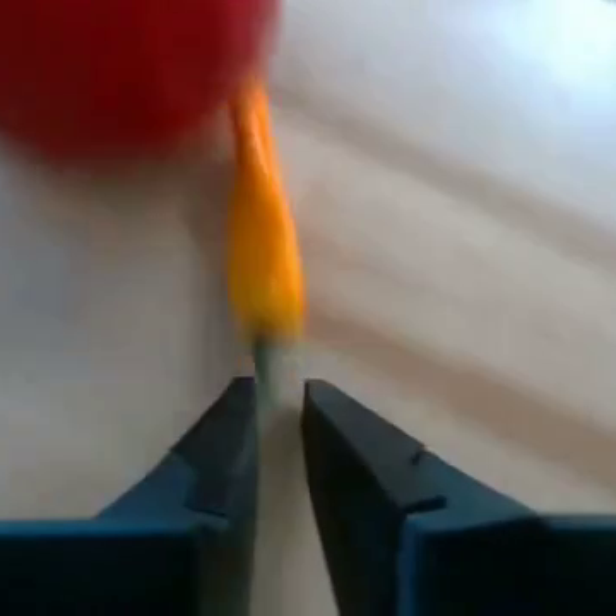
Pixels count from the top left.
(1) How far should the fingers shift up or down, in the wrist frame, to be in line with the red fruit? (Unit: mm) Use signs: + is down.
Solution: -59
